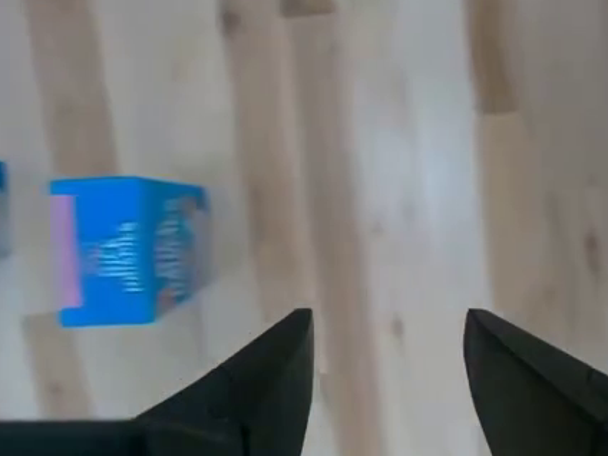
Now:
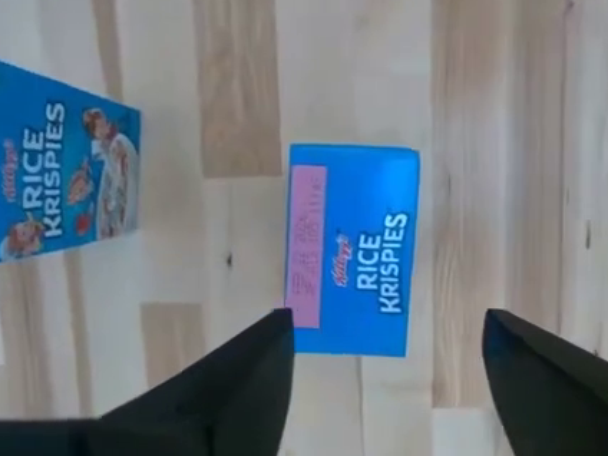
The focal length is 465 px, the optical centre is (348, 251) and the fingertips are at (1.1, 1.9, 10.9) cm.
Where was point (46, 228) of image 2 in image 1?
out of view
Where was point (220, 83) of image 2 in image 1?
[65, 133]
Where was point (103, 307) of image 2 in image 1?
out of view
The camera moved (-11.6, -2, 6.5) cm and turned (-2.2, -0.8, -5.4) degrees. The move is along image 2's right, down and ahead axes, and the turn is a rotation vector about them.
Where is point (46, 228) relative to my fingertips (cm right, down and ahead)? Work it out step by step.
Match in image 1: out of view, so can't triangulate
Depth by eye ≈ 19.1 cm
Right of the camera = (x - centre x) × depth / focal length = (46 - 348) × 19.1 / 465 = -12.4 cm
Down from the camera = (y - centre y) × depth / focal length = (228 - 251) × 19.1 / 465 = -0.9 cm
From the fingertips = (right, down, depth) - fingertips = (-12.4, -0.9, 19.1) - (1.1, 1.9, 10.9) = (-13.5, -2.8, 8.2) cm
Between the fingers? no
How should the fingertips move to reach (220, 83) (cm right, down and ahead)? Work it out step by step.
Match in image 1: (65, 133)
Lens distortion: small
Corrected for the turn = (65, 133) rotated by (2.2, 0.8, 5.4) degrees = (84, 89)
Parallax in x = 84 - 220 = -136 px
Pixels from centre = 84 - 348 = -264 px
Depth = (focal length × move right - pixels from centre × move ahead) / parallax = (465 × (-11.6) - (-264) × 6.5) / (-136) = (-5394 - (-1716)) / (-136) = -3678 / (-136) = 27.0 cm
Right of the camera = (x - centre x) × depth / focal length = (220 - 348) × 27.0 / 465 = -7.4 cm
Down from the camera = (y - centre y) × depth / focal length = (83 - 251) × 27.0 / 465 = -9.8 cm
From the fingertips = (right, down, depth) - fingertips = (-7.4, -9.8, 27.0) - (1.1, 1.9, 10.9) = (-8.5, -11.7, 16.1) cm
Between the fingers? no
